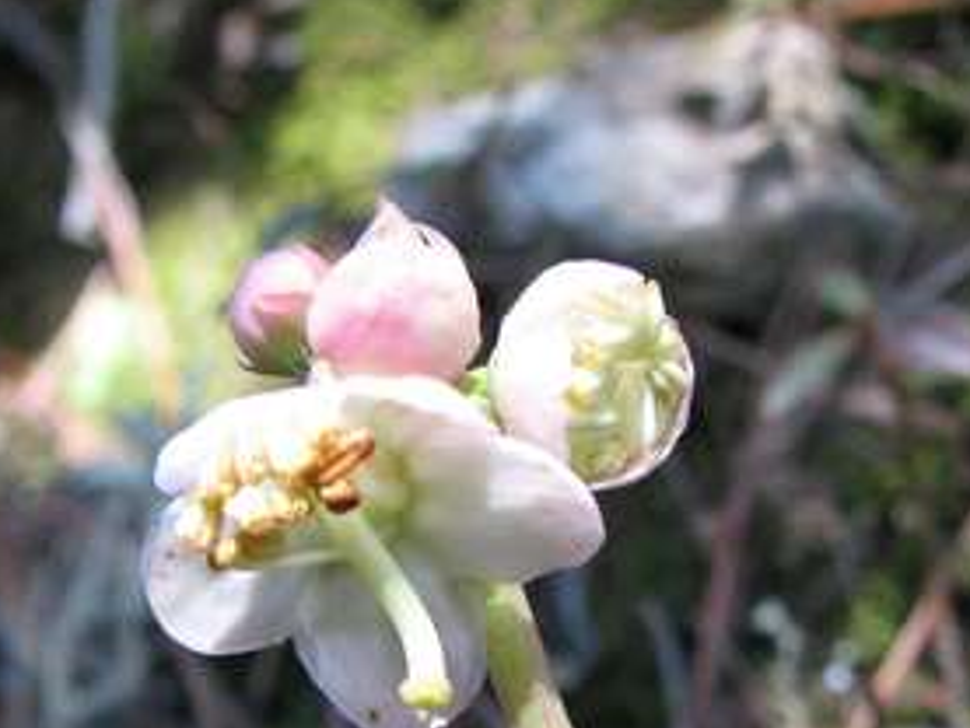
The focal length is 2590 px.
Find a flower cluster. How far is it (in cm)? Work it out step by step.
Position in the image: (404, 463)
Edge pixels: (180, 638), (649, 281)
Size in the image = √((649 - 180)² + (638 - 281)²) = 589 px
Real size ≈ 1.8 cm
Distance = focal length × real size / size in the image = 2590 × 1.8 / 589 = 7.9 cm
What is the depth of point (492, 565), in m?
0.078
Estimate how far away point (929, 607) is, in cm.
11.6
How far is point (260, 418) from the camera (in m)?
0.077
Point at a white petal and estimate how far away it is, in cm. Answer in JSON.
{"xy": [477, 484], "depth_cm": 7.7}
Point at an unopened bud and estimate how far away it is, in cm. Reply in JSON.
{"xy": [593, 372], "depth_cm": 7.7}
